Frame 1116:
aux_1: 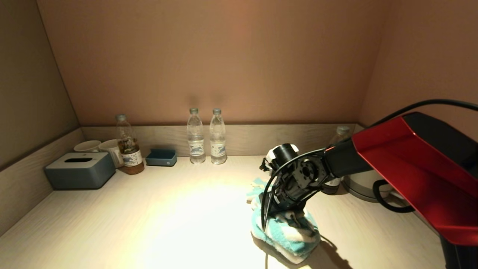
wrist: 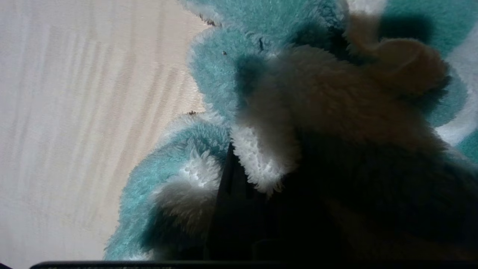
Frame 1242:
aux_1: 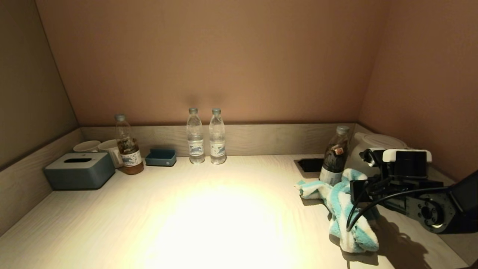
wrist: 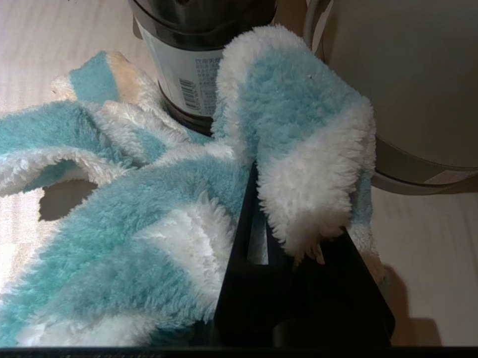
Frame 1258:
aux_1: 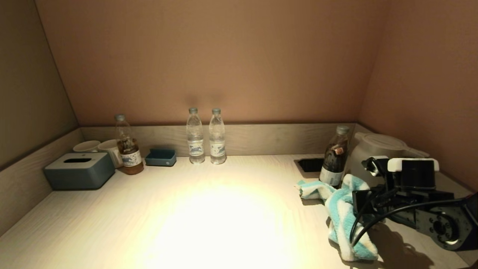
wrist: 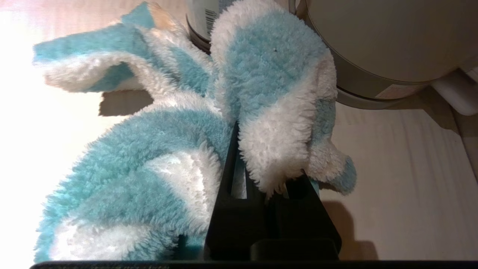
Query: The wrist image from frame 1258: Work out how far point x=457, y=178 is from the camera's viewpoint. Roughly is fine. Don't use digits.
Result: Twenty-one centimetres
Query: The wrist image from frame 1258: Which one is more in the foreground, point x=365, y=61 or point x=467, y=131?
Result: Point x=365, y=61
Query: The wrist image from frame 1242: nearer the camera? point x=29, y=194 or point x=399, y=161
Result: Point x=399, y=161
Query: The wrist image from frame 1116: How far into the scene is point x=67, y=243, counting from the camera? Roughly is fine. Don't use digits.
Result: Eighteen centimetres
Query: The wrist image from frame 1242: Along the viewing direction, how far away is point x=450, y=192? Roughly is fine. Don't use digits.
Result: Twenty-one centimetres
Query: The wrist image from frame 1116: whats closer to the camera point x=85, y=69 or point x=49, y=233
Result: Point x=85, y=69
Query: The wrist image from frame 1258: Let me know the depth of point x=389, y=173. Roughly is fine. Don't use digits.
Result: Twenty-one centimetres
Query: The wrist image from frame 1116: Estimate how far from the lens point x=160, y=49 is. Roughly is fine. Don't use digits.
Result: Thirteen centimetres
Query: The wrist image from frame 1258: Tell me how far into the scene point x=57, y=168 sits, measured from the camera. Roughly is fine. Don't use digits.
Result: Nineteen centimetres
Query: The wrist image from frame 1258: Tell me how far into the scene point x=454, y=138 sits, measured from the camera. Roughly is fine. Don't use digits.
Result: Twenty-two centimetres
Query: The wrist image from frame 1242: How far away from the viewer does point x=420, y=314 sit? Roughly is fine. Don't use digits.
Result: Nineteen centimetres
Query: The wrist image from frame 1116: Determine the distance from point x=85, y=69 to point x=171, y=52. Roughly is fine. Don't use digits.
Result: Six centimetres
